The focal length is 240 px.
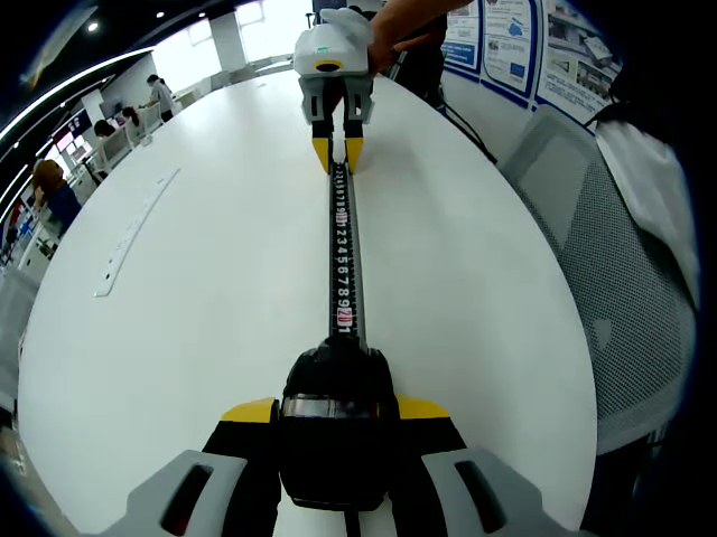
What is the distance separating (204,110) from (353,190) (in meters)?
1.074

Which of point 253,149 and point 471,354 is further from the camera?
point 253,149

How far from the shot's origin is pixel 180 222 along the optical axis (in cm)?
26.6

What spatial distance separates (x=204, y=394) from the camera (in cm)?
15.1

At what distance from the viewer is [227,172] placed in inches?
12.60

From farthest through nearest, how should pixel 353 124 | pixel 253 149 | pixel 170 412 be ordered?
pixel 253 149, pixel 353 124, pixel 170 412

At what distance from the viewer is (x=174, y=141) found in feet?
1.704

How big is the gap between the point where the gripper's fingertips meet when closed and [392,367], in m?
0.054

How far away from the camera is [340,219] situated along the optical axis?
0.747 ft

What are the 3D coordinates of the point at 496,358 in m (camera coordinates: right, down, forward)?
(0.121, 0.059, 0.155)

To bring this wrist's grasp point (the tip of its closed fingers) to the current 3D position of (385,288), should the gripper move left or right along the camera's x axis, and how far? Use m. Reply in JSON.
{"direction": "right", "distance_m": 0.030}

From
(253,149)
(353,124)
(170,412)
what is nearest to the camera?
(170,412)

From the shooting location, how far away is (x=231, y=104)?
0.670 metres

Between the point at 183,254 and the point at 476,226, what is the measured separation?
336 mm

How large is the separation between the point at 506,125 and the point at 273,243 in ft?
7.496

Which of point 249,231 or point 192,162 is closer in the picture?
point 249,231

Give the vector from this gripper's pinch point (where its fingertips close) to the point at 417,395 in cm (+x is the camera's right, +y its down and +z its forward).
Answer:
(4.7, 1.9, 3.2)

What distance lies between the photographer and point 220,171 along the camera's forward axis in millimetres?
327

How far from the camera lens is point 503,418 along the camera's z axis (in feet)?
0.422

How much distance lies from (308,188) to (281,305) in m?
0.159

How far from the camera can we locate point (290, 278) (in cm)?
20.4

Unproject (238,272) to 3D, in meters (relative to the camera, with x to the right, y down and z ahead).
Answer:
(-0.102, -0.012, 0.211)

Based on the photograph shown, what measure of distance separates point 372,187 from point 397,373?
21.0 centimetres

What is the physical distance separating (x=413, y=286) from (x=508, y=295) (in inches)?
3.71

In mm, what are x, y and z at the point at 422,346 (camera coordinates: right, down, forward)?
(58, 46, 166)

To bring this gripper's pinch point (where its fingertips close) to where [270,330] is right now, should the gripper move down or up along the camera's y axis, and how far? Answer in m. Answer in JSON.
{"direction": "up", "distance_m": 0.022}

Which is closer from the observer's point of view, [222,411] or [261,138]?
[222,411]
